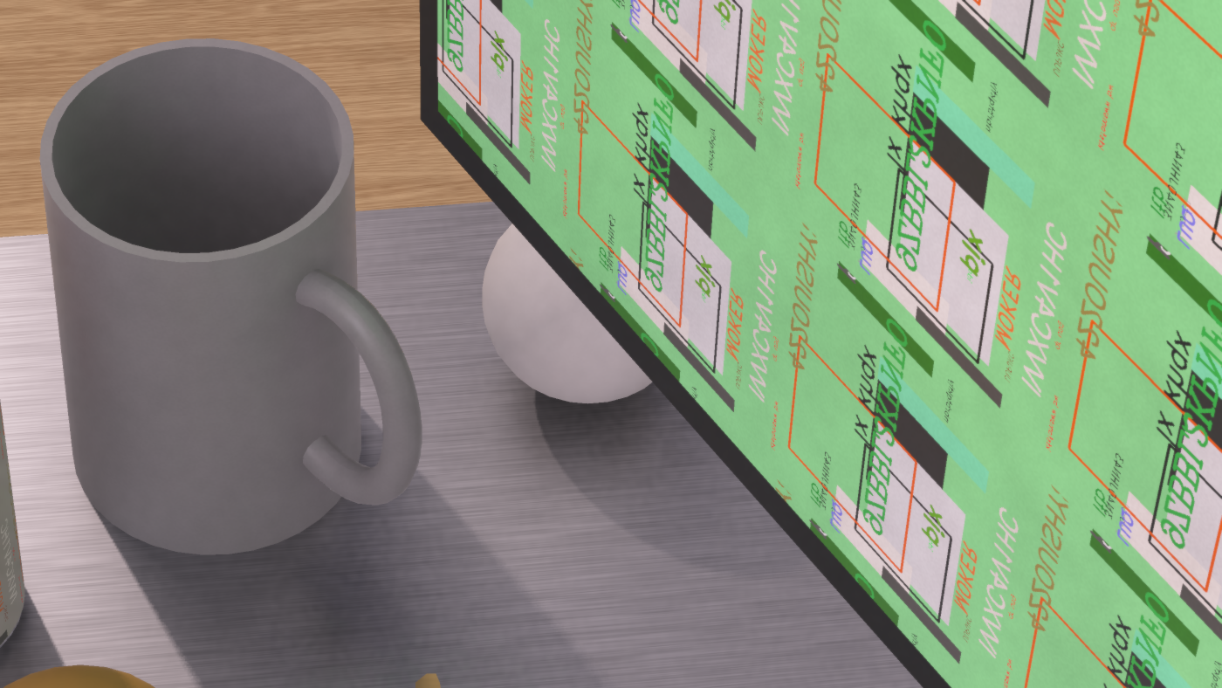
**What's the distance between the surface at x=962, y=269 and the mug near x=221, y=340? (in millimetres)**
about 273 mm

**Tell me the distance from the viewpoint to the mug near x=221, y=340. (in millimetres)**
about 989 mm

**Seen from the camera, which is farther off, the surface at x=962, y=269 or the surface at x=360, y=204?**
the surface at x=360, y=204

**how far is it the surface at x=891, y=548 to the surface at x=188, y=159
(in millimetres)**
about 277 mm

